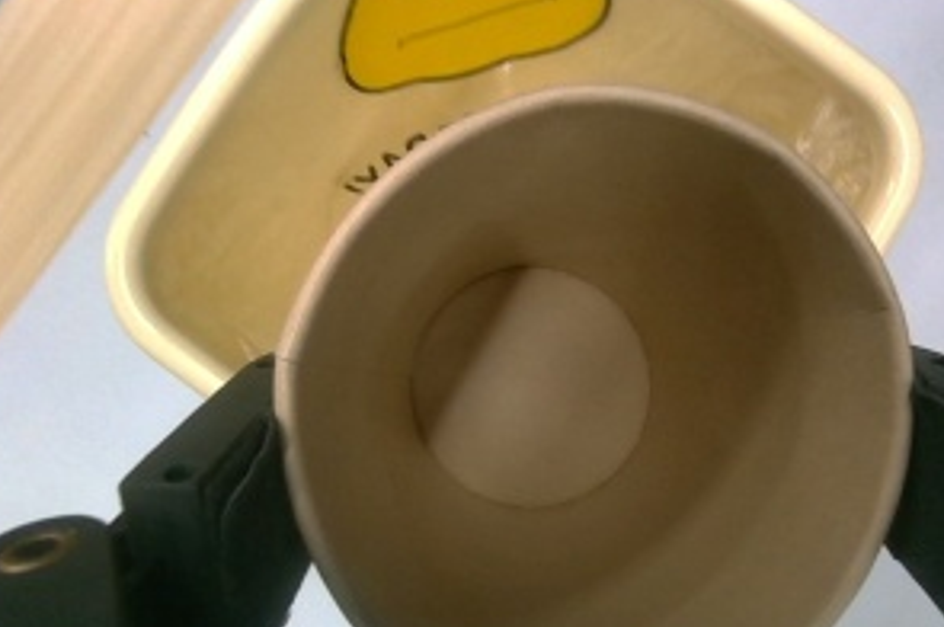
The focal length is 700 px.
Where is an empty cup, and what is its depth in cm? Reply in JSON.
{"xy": [593, 401], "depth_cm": 16.6}
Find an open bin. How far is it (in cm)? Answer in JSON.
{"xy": [212, 247], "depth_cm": 18.9}
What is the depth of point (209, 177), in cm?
17.5
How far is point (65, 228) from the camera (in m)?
0.321
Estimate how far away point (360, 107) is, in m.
0.233
